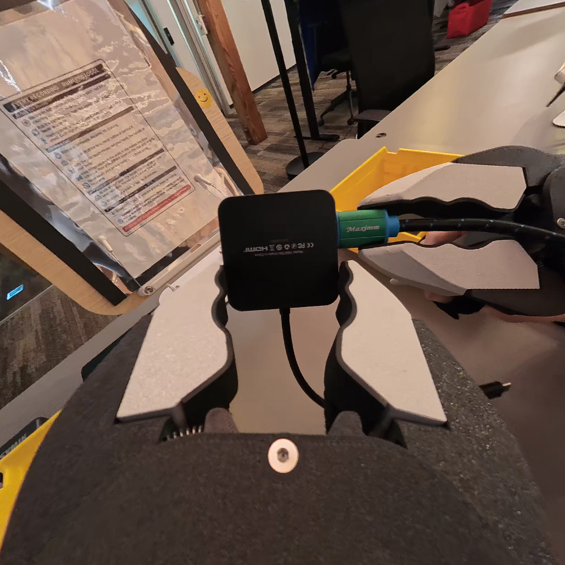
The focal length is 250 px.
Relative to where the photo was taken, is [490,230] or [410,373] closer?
[410,373]

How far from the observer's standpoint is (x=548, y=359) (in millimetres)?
293

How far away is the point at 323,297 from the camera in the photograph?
0.431 ft

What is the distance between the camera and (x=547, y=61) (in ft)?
2.63

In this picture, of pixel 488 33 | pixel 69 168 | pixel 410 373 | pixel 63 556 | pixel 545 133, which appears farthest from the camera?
pixel 488 33

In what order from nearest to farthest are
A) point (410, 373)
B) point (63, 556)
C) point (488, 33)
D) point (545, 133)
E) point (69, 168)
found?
point (63, 556) < point (410, 373) < point (69, 168) < point (545, 133) < point (488, 33)

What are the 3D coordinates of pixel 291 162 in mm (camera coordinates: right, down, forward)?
(79, -1078, 2234)

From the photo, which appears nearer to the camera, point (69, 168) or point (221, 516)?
point (221, 516)

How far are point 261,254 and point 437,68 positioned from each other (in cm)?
400.0

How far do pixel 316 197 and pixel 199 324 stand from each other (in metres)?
0.08

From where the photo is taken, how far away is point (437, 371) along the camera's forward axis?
0.07m

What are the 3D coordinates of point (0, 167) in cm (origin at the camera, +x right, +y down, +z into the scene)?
(-31.7, -12.9, 28.5)

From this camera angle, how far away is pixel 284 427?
331mm

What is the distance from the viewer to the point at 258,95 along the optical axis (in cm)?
443.8

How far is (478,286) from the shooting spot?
0.409 feet

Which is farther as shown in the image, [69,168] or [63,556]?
[69,168]

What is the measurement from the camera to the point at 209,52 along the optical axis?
3.70m

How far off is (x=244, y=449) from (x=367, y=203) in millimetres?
125

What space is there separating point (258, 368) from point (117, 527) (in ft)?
1.20

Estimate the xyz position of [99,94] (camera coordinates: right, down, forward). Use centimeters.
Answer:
(-23.0, -23.6, 31.6)

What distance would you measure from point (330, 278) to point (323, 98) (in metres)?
4.04

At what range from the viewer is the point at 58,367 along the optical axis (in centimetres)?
53.1

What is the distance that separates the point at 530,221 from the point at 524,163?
0.03m
